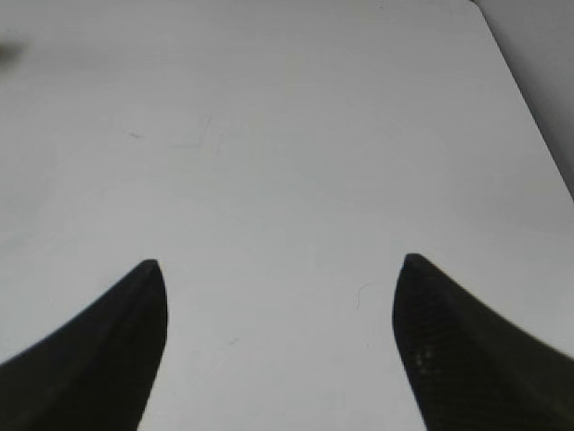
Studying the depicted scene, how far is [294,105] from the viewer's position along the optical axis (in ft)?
1.54

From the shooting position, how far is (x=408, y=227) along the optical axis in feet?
1.27

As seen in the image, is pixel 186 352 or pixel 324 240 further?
pixel 324 240

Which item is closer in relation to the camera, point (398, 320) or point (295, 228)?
point (398, 320)

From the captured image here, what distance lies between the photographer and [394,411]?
0.986 ft

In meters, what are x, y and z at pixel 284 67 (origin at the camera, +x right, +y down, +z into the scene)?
(-0.003, -0.167, 0.508)

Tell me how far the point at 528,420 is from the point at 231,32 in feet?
1.80

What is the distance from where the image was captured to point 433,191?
0.41 m

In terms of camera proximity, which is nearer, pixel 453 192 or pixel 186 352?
pixel 186 352

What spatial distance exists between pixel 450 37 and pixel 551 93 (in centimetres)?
13.6

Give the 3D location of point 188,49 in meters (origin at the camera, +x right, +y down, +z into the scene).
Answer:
(-0.113, -0.190, 0.518)

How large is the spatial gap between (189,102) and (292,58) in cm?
13.5

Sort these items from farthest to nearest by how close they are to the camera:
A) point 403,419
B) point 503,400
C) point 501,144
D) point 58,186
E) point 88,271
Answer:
point 501,144
point 58,186
point 88,271
point 403,419
point 503,400

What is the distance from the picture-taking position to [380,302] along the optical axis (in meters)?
0.34

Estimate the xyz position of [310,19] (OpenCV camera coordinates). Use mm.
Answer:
(30, -247, 567)

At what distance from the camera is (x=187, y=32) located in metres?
0.54

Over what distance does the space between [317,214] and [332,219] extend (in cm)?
1.4

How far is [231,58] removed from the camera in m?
0.51

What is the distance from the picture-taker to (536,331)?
0.34 m

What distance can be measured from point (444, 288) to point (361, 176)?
12.73 inches

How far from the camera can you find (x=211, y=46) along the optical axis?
0.52 metres

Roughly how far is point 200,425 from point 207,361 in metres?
0.04

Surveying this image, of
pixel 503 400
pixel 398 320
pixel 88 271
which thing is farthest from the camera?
pixel 88 271
